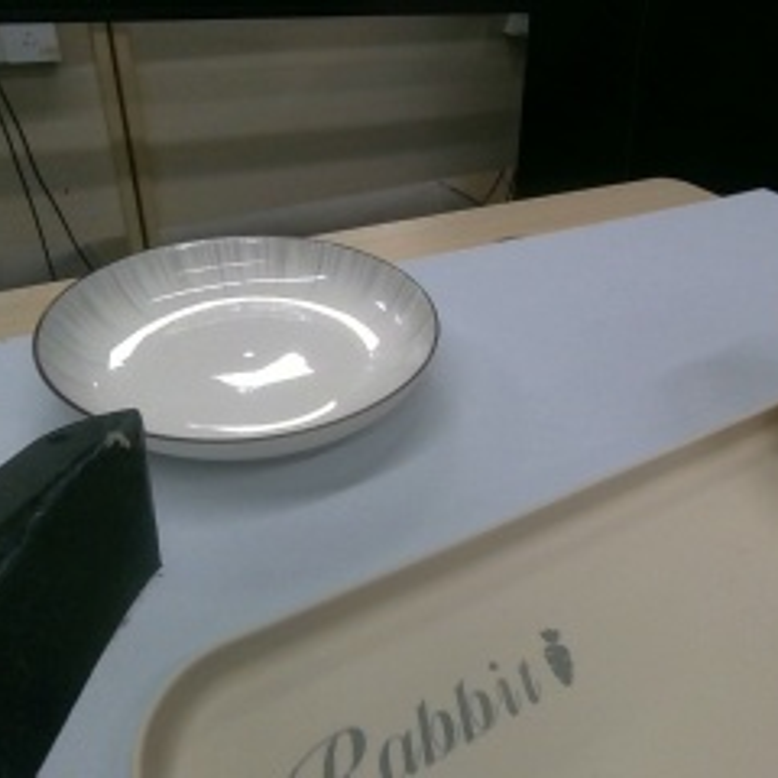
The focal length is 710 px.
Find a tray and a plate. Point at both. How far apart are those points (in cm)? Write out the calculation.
Tray: pixel (627, 640), depth ≈ 23.2 cm
Plate: pixel (260, 338), depth ≈ 36.1 cm
Offset in the image plane ≈ 18.4 cm
Depth offset = 36.1 - 23.2 = 12.9 cm
Total distance = √(offset in the image plane² + depth offset²) = √(18.4² + 12.9²) = 22.5 cm
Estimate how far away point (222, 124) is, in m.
1.437
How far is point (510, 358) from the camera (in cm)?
36.9
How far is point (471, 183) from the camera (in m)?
1.803
